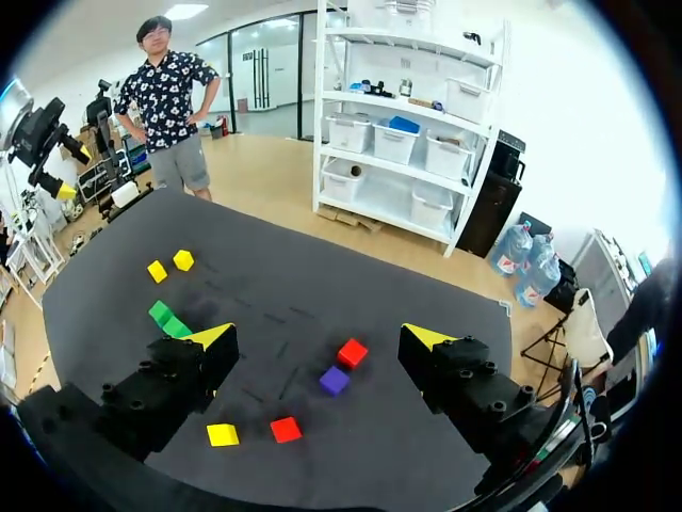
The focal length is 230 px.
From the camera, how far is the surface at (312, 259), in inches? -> In this image, the depth of the surface at (312, 259) is roughly 18.0 in.
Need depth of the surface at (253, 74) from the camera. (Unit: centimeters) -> In this image, the depth of the surface at (253, 74) is roughly 262.6 cm.
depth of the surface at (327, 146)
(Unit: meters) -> The surface at (327, 146) sits 1.451 m from the camera.
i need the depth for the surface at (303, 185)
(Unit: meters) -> The surface at (303, 185) lies at roughly 2.128 m from the camera.
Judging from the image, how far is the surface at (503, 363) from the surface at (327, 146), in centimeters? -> Measured point to point, the surface at (503, 363) and the surface at (327, 146) are 152.3 cm apart.
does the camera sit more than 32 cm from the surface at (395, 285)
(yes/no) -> Yes.
